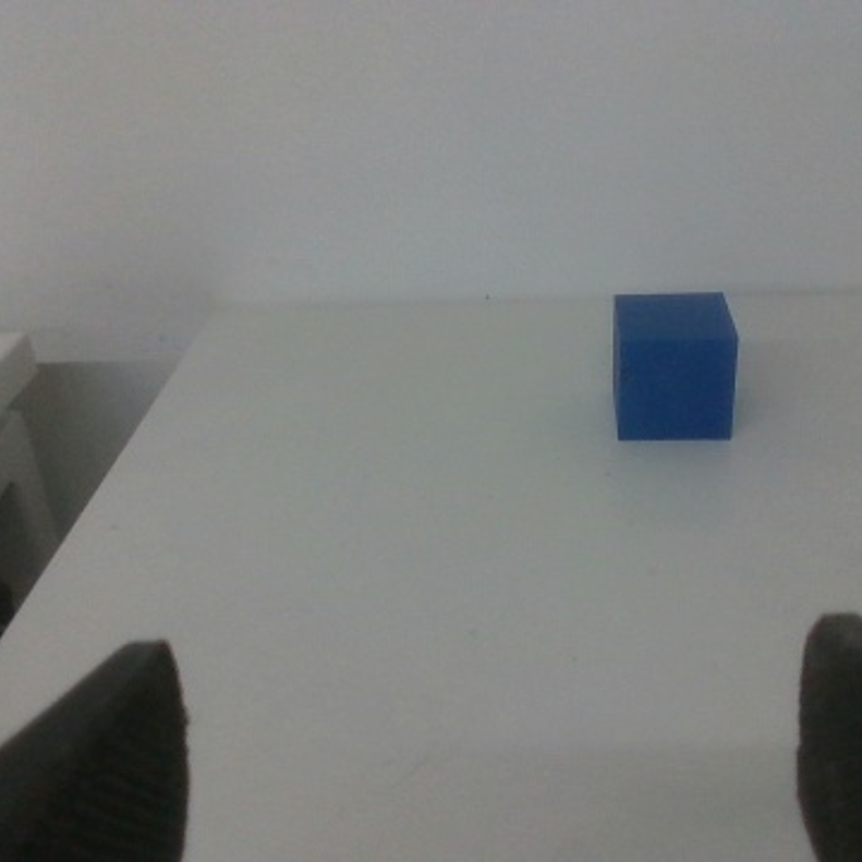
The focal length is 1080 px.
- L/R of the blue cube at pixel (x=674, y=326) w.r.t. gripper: Right.
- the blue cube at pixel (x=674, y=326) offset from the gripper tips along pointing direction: 0.343 meters.
